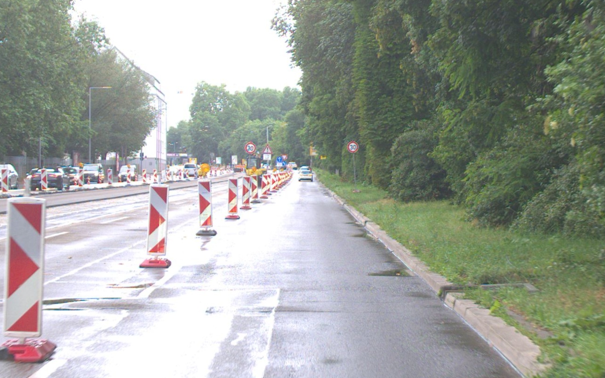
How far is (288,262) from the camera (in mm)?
25456

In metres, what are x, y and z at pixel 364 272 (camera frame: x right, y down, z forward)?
(0.89, 1.20, 23.24)

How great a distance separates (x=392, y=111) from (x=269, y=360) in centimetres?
5095

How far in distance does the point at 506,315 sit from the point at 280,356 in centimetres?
294

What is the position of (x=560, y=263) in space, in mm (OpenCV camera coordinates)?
(3313, 942, 20558)

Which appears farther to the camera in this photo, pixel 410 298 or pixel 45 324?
pixel 410 298

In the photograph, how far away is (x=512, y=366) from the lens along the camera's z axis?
41.3 ft

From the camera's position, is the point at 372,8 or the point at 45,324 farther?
the point at 372,8

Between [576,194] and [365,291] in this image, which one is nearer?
[365,291]

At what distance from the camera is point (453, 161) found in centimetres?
5755

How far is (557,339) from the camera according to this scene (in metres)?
13.6

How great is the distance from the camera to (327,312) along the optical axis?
1717cm

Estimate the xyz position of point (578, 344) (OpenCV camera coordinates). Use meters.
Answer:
(2.21, 1.24, 12.85)

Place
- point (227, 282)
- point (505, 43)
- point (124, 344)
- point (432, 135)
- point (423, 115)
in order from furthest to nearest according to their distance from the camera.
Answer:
1. point (423, 115)
2. point (432, 135)
3. point (505, 43)
4. point (227, 282)
5. point (124, 344)

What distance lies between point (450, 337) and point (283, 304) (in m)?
3.64

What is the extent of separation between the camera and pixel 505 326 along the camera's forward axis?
14561mm

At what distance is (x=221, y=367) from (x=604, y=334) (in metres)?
3.20

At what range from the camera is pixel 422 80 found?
6301 centimetres

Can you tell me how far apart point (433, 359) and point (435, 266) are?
33.6 feet

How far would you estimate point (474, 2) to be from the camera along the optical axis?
29.3 meters

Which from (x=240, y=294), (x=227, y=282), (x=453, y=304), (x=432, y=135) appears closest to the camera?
(x=453, y=304)

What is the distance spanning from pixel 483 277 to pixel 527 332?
6.34 m

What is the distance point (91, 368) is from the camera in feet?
40.0
